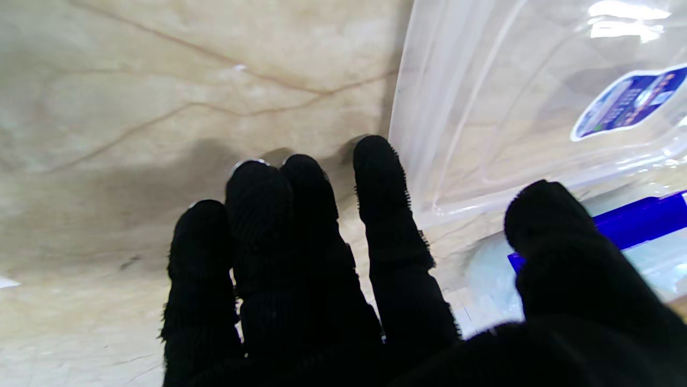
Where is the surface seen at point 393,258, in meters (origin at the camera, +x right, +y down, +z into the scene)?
(0.017, 0.022, 0.099)

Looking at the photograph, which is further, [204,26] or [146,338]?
[146,338]

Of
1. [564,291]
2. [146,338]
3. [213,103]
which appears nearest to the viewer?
[564,291]

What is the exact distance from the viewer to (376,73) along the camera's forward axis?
0.094 metres

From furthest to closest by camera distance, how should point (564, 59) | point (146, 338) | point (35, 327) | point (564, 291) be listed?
point (146, 338), point (35, 327), point (564, 59), point (564, 291)

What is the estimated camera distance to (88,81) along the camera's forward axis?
0.072 m

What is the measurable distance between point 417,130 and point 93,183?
0.118m

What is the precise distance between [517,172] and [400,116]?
0.106 metres

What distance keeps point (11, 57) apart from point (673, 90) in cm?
27.2

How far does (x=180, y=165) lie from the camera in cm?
10.1

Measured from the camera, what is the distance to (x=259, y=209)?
82 mm

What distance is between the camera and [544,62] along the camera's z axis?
0.112m

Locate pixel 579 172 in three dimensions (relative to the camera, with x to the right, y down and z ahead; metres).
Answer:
(0.166, -0.014, 0.204)

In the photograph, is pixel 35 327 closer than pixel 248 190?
No

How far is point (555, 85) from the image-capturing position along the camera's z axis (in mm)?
125

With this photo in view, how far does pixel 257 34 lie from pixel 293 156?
0.043 metres

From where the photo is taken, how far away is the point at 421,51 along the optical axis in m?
0.092

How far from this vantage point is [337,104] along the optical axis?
99 mm

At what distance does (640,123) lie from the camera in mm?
174

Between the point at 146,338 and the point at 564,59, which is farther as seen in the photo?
the point at 146,338

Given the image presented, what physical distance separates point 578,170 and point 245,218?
0.225m

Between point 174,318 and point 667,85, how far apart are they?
247mm

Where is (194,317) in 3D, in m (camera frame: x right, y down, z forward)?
(-0.043, 0.036, 0.083)
